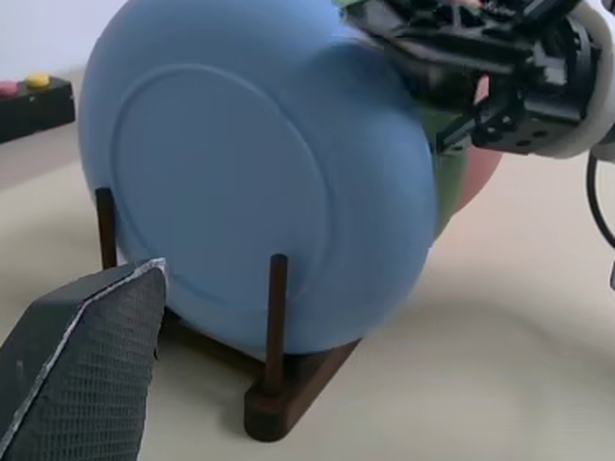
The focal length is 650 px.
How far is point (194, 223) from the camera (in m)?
0.294
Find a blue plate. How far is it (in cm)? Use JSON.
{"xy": [250, 132], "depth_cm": 26.0}
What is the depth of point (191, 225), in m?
0.295
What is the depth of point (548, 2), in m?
0.250
